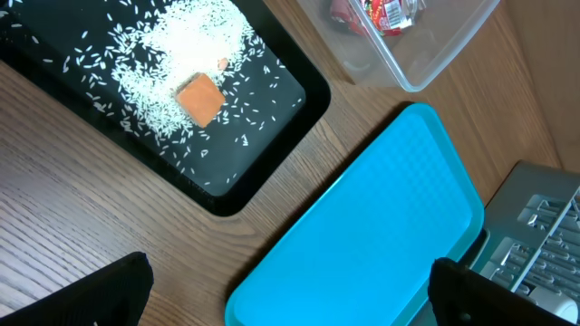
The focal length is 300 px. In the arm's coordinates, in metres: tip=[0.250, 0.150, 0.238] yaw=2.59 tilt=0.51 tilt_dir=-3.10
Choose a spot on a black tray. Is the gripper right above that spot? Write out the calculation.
Black tray: pixel (220, 179)
Going straight down, the gripper lands at: (193, 157)
Gap right in the image ≈ 0.028 m
Gap up in the image ≈ -0.027 m
Image right, in the arm's axes = (cos(yaw), sin(yaw)) = (cos(2.59), sin(2.59)) = (-0.852, 0.524)
Image up, in the arm's axes = (-sin(yaw), cos(yaw)) = (-0.524, -0.852)
Move = gap right × image right + gap up × image up = 0.028 × (-0.852, 0.524) + (-0.027) × (-0.524, -0.852) = (-0.010, 0.038) m
Target = tip + move = (0.250, 0.150) + (-0.010, 0.038) = (0.240, 0.188) m
Distance to move = √((-0.010)² + 0.038²) = 0.039 m
Lined up (within 0.02 m)? 0.039 ≥ 0.02, so no
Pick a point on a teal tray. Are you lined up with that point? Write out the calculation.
Teal tray: pixel (395, 217)
Going straight down, the gripper lands at: (193, 157)
Gap right in the image ≈ 0.293 m
Gap up in the image ≈ -0.110 m
Image right, in the arm's axes = (cos(yaw), sin(yaw)) = (cos(2.59), sin(2.59)) = (-0.852, 0.524)
Image up, in the arm's axes = (-sin(yaw), cos(yaw)) = (-0.524, -0.852)
Move = gap right × image right + gap up × image up = 0.293 × (-0.852, 0.524) + (-0.110) × (-0.524, -0.852) = (-0.192, 0.247) m
Target = tip + move = (0.250, 0.150) + (-0.192, 0.247) = (0.058, 0.397) m
Distance to move = √((-0.192)² + 0.247²) = 0.313 m
Lined up (within 0.02 m)? 0.313 ≥ 0.02, so no
